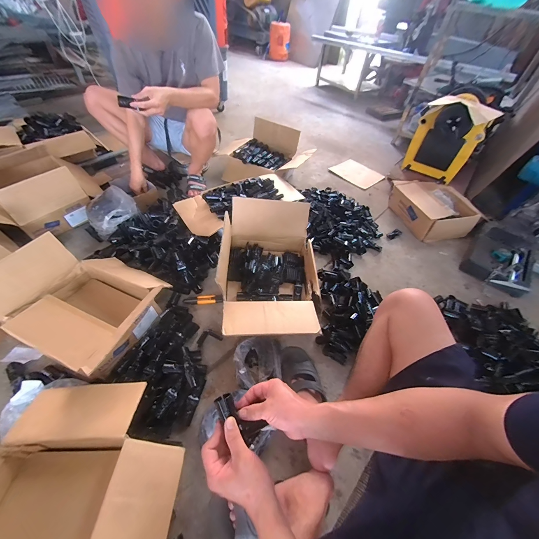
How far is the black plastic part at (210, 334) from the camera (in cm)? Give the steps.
Edges: (196, 343), (222, 335)
Actual size ≈ 9.1 cm
Size in pixels = √((222 - 196)² + (343 - 335)²) = 27 px
Focal length ≈ 250 px
Distance = focal length × actual size / size in pixels = 250 × 9.1 / 27 = 84.3 cm
